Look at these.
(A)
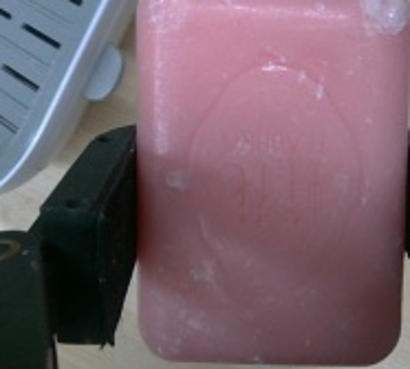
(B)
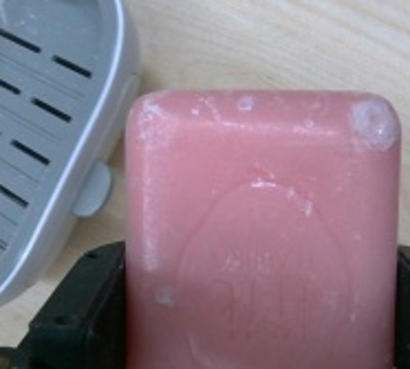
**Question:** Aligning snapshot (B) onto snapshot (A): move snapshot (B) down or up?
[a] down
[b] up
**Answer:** b

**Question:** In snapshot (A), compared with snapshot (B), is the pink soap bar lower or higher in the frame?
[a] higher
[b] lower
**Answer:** a

